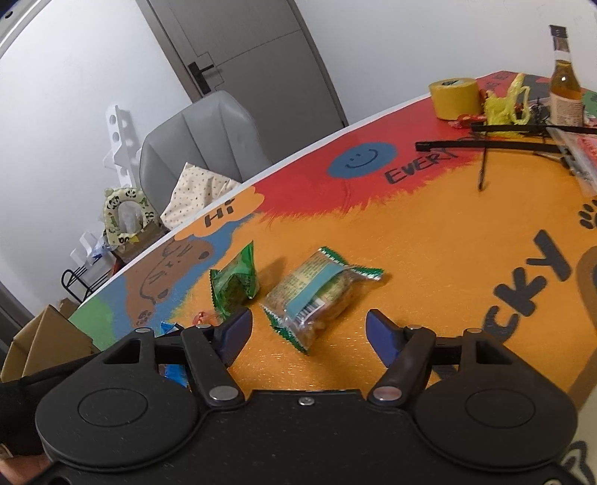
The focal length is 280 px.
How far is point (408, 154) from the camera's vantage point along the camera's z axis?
316 mm

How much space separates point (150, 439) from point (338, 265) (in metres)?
0.175

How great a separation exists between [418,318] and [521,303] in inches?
2.85

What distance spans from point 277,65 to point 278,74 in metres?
0.061

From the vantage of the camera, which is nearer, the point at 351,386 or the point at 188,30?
the point at 351,386

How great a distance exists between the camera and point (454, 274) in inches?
6.99

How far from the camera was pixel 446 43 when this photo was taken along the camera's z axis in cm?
63.3

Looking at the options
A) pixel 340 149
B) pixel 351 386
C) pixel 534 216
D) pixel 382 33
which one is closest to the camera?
pixel 351 386

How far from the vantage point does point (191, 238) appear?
38.9cm

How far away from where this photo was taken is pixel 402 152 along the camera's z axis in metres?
0.326

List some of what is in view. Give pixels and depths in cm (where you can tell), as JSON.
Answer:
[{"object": "bottle", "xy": [565, 82]}, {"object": "yellow tape roll", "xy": [455, 98], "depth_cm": 31.2}, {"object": "light-blue band", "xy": [314, 285]}]

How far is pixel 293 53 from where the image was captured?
4.948 feet

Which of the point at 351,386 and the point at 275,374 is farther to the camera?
the point at 275,374

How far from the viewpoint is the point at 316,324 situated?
0.183m

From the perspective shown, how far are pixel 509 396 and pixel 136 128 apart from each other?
6.466 ft

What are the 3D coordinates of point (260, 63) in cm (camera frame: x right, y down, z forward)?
(-29.4, -116.8, 148.9)

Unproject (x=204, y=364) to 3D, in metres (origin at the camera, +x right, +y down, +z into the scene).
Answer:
(-0.028, 0.033, 0.069)

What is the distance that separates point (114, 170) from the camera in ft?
4.941
